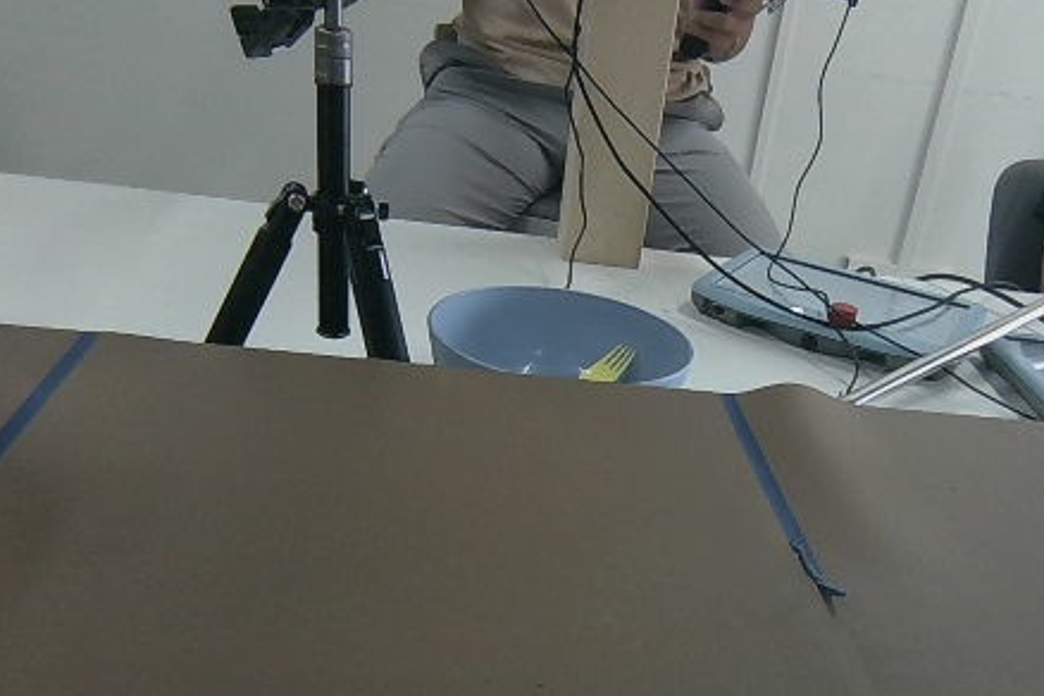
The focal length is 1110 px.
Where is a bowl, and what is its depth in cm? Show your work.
Pixel: (489, 330)
Edge pixels: (429, 320), (690, 345)
Apparent span = sqrt((690 - 429)**2 + (345 - 320)**2) = 262 px
Real span ~ 19.5 cm
Distance from the camera = focal length * real span / apparent span = 1110 * 19.5 / 262 = 82.6 cm
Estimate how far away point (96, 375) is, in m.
0.622
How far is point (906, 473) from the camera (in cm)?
68.3
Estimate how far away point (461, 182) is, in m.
1.463
